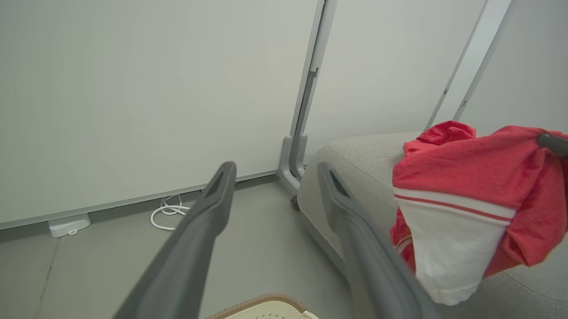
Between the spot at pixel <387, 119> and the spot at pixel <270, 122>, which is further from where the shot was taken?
The spot at pixel <387, 119>

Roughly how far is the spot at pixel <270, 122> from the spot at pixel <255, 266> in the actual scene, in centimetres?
Approximately 46.9 centimeters

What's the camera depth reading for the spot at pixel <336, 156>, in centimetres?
Approximately 56.7 centimeters

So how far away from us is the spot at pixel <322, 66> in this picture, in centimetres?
Approximately 78.5 centimeters

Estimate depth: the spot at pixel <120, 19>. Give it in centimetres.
Approximately 44.5 centimeters

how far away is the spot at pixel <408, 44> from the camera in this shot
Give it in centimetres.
Approximately 96.7 centimeters

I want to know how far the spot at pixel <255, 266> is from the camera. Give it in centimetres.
Approximately 60.6 centimeters

